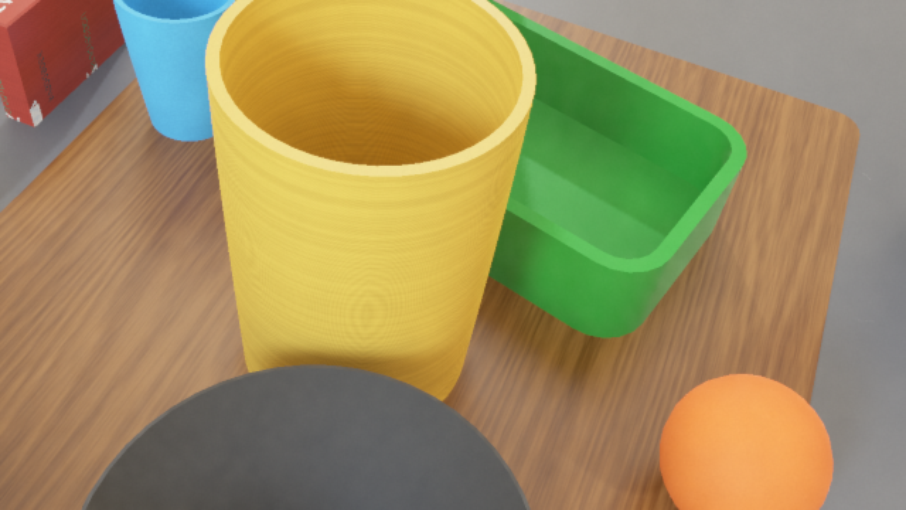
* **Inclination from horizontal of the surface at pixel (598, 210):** 0°
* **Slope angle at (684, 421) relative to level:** 62°
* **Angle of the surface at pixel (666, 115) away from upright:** 0°
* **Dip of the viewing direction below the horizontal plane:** 49°
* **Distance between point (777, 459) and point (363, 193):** 14 centimetres
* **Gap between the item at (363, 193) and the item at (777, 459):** 7 centimetres
